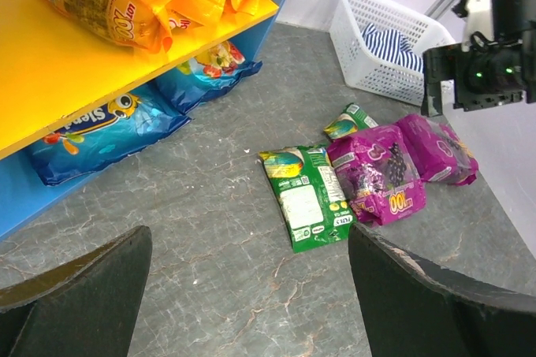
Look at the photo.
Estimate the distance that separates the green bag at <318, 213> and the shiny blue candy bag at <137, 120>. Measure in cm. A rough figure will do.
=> 29 centimeters
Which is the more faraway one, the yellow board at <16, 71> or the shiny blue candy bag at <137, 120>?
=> the shiny blue candy bag
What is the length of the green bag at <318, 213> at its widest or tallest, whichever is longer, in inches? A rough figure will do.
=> 6 inches
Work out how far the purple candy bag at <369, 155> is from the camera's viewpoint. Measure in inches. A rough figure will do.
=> 21 inches
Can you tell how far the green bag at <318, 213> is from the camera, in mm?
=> 513 millimeters
